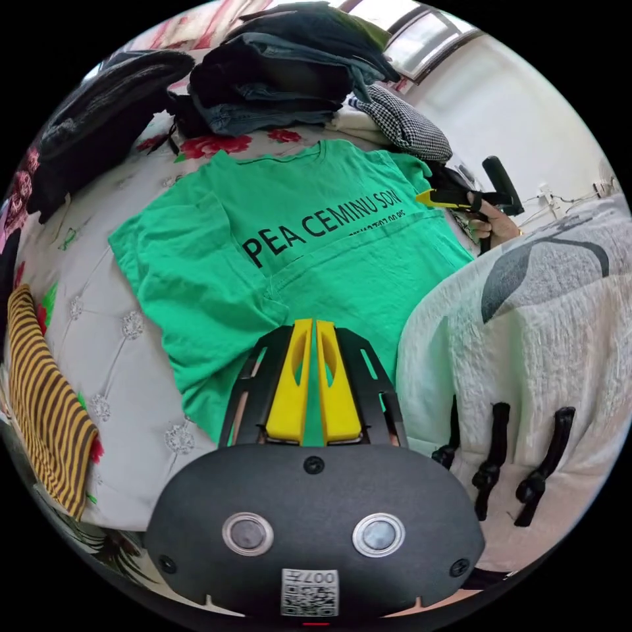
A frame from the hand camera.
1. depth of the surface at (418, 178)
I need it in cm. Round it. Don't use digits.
Forty-four centimetres
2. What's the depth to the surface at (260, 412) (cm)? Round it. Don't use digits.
Seven centimetres
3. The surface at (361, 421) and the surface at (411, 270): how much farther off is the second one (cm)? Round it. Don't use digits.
Twenty-eight centimetres
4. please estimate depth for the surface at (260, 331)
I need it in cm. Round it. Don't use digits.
Twenty-one centimetres
